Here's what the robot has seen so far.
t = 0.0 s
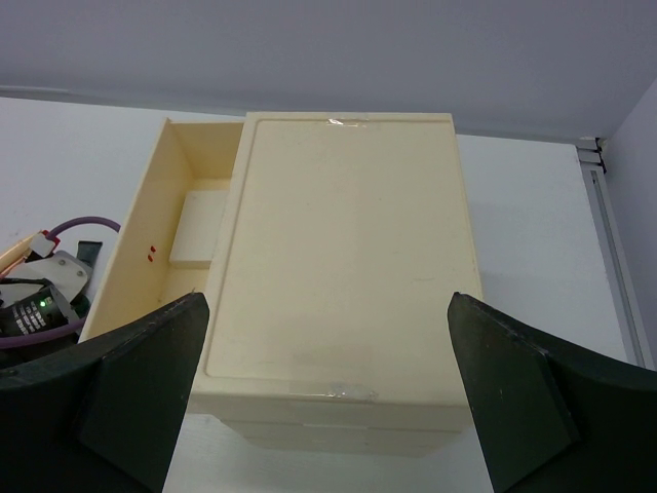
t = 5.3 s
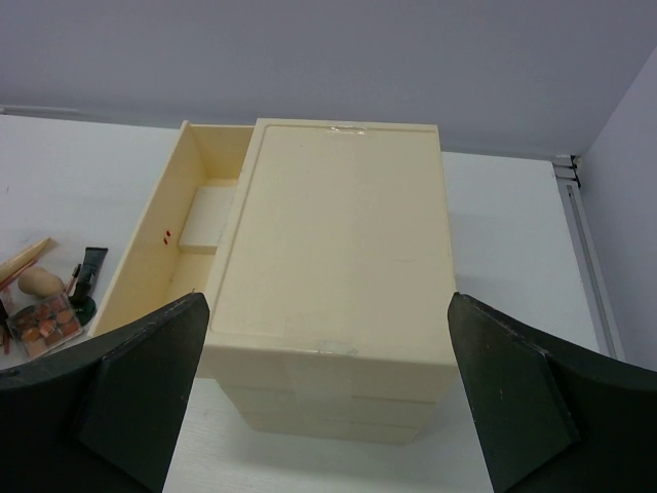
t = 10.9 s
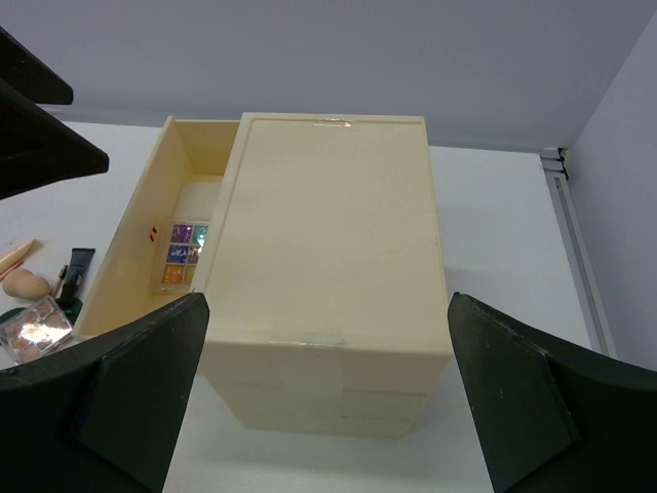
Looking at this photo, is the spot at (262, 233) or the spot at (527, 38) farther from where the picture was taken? The farther one is the spot at (527, 38).
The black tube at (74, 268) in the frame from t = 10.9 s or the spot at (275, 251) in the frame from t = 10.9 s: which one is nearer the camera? The spot at (275, 251) in the frame from t = 10.9 s is in front.
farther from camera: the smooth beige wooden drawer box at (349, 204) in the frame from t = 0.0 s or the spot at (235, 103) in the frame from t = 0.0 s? Probably the spot at (235, 103) in the frame from t = 0.0 s.
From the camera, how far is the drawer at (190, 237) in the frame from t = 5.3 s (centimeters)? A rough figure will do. Maybe 37 centimetres.
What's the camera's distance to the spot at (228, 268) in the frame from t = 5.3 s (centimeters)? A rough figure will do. The camera is 28 centimetres from the spot at (228, 268) in the frame from t = 5.3 s.
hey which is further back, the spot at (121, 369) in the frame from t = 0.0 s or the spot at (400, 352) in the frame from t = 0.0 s The spot at (400, 352) in the frame from t = 0.0 s, it's more distant.
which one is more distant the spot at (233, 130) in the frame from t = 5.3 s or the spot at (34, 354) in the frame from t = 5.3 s The more distant is the spot at (34, 354) in the frame from t = 5.3 s.
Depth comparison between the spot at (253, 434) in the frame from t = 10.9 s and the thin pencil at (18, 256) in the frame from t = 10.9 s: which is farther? the thin pencil at (18, 256) in the frame from t = 10.9 s
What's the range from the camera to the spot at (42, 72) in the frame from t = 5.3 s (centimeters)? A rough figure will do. 74 centimetres, roughly.
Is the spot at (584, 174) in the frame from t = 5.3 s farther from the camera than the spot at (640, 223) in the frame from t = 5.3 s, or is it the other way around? That's the spot at (584, 174) in the frame from t = 5.3 s.
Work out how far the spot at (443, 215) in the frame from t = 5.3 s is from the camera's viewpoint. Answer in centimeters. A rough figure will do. It's about 30 centimetres away.
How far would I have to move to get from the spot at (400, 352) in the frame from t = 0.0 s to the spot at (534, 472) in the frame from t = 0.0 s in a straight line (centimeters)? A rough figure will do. Close to 14 centimetres.
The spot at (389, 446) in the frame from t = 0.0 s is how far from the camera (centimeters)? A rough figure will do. Close to 35 centimetres.
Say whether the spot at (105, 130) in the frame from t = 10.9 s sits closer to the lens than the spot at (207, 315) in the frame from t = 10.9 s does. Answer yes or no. No.
